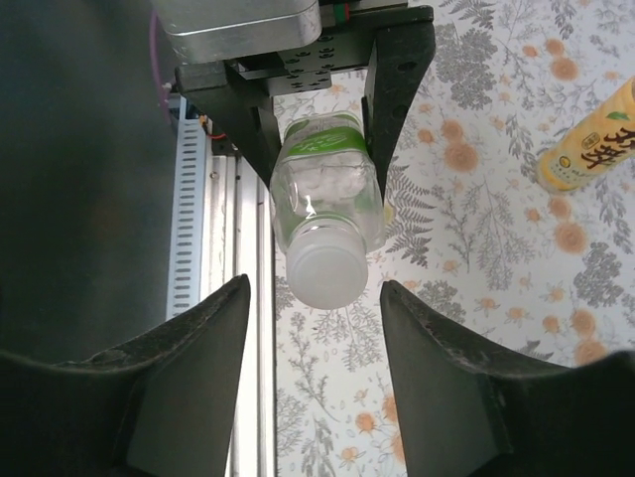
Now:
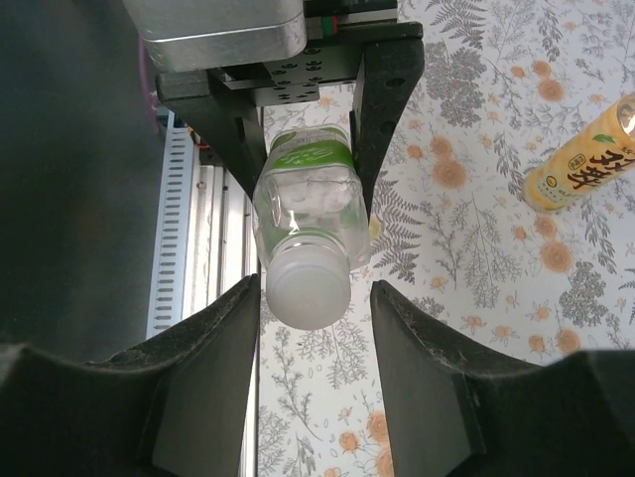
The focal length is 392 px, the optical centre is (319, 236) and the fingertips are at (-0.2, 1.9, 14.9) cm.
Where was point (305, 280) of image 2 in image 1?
[321, 258]
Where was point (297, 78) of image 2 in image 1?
[310, 65]
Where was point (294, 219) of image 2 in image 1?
[310, 203]
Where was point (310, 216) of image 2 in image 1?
[324, 202]
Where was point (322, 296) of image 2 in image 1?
[341, 275]
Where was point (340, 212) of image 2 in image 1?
[355, 197]
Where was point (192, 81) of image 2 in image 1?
[210, 73]
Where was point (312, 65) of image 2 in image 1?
[324, 52]
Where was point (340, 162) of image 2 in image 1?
[354, 147]
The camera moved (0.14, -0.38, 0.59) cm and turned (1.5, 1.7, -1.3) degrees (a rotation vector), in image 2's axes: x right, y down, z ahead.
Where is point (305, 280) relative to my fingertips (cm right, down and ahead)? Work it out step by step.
Same point in image 1: (321, 258)
Lens distortion: small, but there's too little parallax to triangulate reliably
Depth ~ 14.2 cm
Right of the camera = (x - centre x) * depth / focal length = (305 - 319) * 14.2 / 392 = -0.5 cm
Down from the camera = (y - centre y) * depth / focal length = (280 - 236) * 14.2 / 392 = 1.6 cm
From the fingertips = (right, down, depth) - fingertips = (-0.5, 1.6, 14.2) - (-0.2, 1.9, 14.9) = (-0.3, -0.3, -0.7) cm
Is that point where the fingertips would close? yes
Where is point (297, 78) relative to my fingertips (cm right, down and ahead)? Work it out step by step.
Same point in image 1: (310, 65)
Lens distortion: small
Without the rotation = (310, 65) rotated by (-1.5, -1.7, 1.3) degrees = (302, 77)
Disparity in x = 302 - 297 = 5 px, too small to triangulate
Depth ~ 17.9 cm
Right of the camera = (x - centre x) * depth / focal length = (297 - 319) * 17.9 / 392 = -1.0 cm
Down from the camera = (y - centre y) * depth / focal length = (78 - 236) * 17.9 / 392 = -7.2 cm
From the fingertips = (right, down, depth) - fingertips = (-1.0, -7.2, 17.9) - (-0.2, 1.9, 14.9) = (-0.8, -9.1, 3.0) cm
Is that point where the fingertips would close? no
